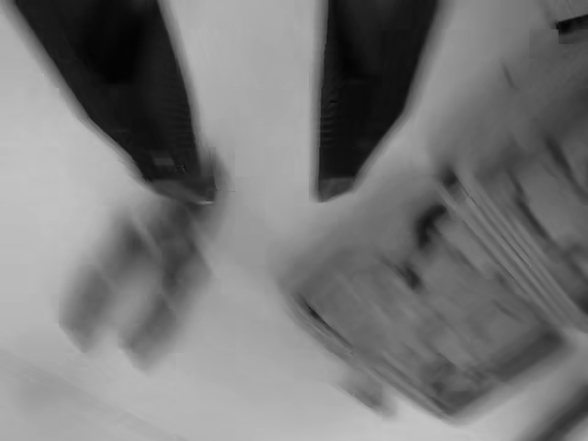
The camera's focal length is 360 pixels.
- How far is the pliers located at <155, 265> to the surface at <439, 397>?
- Straight line: 9.7 inches.
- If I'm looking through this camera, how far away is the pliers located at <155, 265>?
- It's 8.4 inches away.
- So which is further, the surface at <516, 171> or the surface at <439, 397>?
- the surface at <439, 397>
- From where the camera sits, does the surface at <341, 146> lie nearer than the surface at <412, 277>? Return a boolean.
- true
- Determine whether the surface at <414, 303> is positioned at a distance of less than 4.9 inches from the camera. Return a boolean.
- false
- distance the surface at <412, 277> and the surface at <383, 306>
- About 1.1 inches apart.
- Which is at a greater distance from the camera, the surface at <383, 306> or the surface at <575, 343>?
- The surface at <575, 343> is further.
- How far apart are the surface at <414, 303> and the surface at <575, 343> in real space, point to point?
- That's roughly 6.7 inches.
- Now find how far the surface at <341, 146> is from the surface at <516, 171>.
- Looks like 7.1 inches.
